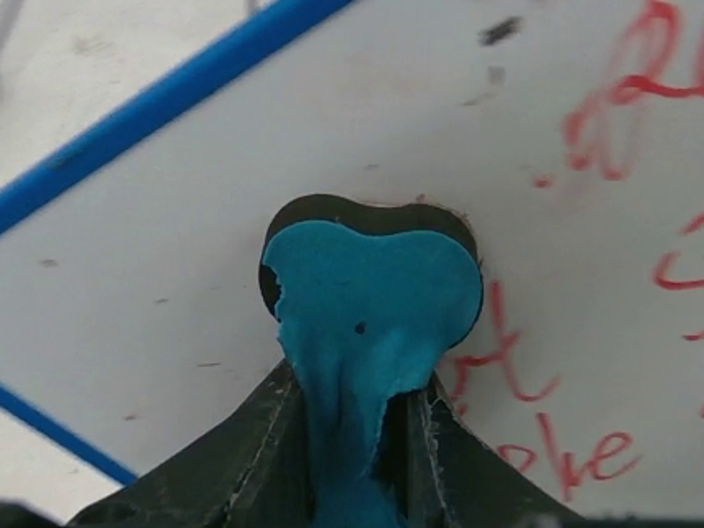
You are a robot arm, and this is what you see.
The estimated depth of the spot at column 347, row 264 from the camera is 5 inches.
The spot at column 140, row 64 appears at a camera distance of 14 inches.
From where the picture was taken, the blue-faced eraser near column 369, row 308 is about 5 inches away.
